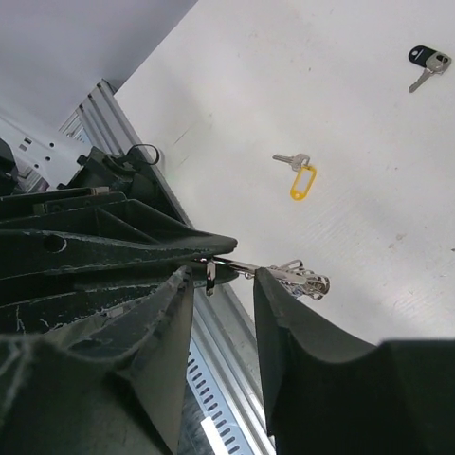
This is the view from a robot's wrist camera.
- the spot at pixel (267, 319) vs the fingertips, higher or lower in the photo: Lower.
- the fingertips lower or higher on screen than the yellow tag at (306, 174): Lower.
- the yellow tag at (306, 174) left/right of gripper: Right.
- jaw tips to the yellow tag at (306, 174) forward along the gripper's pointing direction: 0.28 m.
